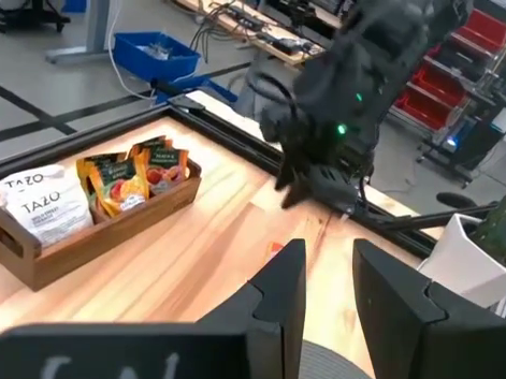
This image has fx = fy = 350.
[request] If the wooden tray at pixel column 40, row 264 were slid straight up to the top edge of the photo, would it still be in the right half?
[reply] no
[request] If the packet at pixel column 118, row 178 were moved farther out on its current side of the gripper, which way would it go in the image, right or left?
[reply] left
